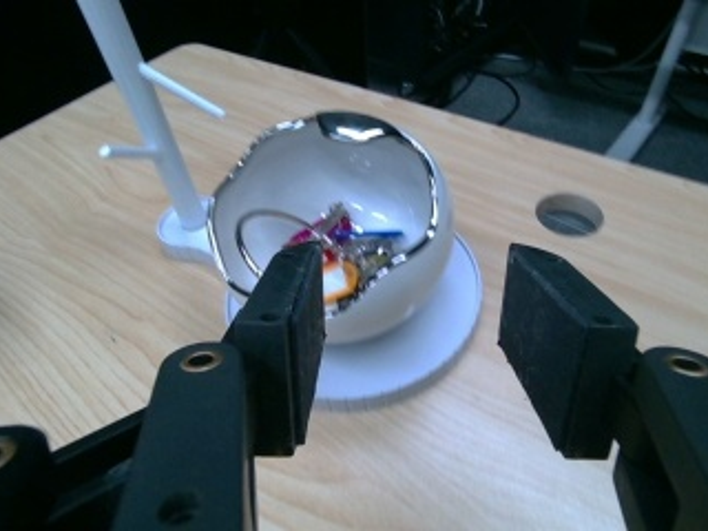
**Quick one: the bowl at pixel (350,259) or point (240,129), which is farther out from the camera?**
point (240,129)

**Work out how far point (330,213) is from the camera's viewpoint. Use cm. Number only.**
32.1

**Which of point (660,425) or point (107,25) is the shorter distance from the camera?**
point (660,425)

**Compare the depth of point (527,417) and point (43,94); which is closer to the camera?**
point (527,417)

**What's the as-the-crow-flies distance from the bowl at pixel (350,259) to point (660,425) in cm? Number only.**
24.8

